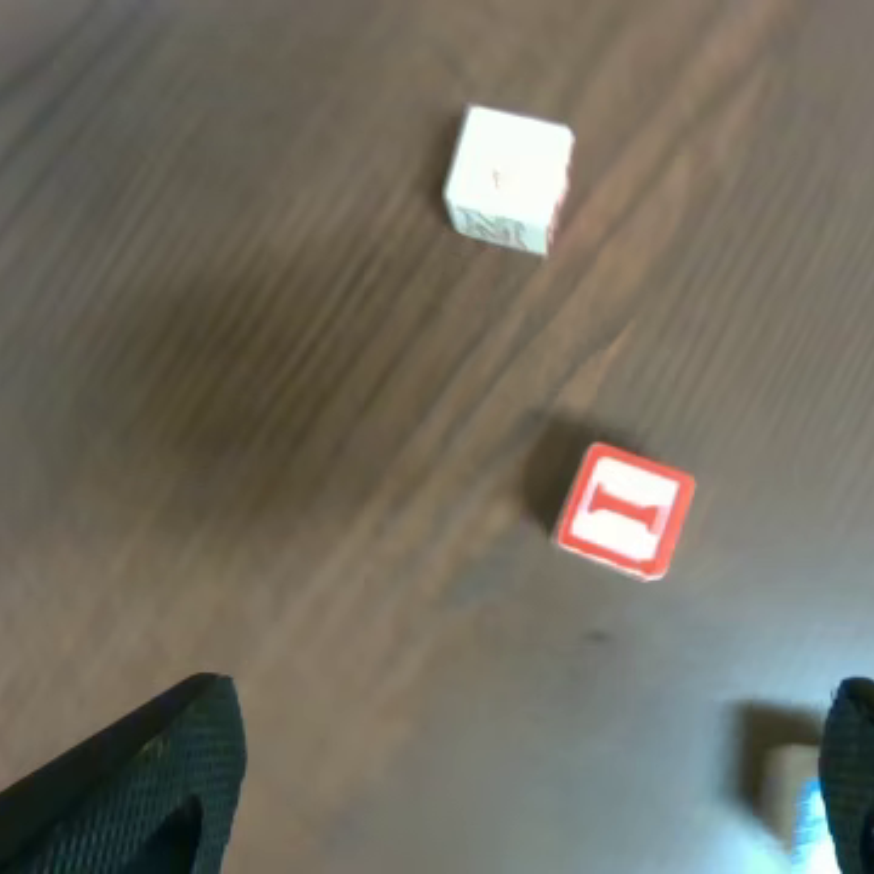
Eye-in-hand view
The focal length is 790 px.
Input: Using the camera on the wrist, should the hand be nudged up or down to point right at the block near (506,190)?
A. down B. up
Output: B
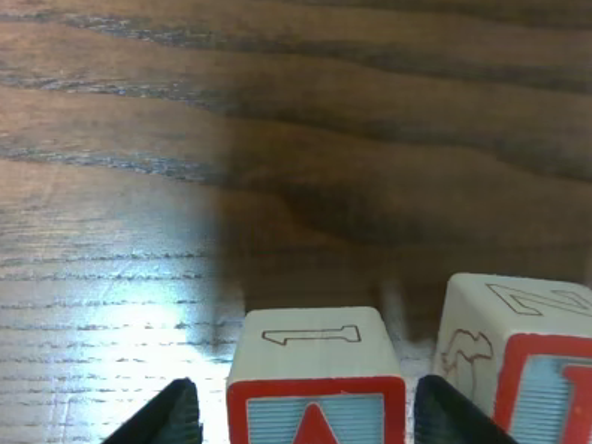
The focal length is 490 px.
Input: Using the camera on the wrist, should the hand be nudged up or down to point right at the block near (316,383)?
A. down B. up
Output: B
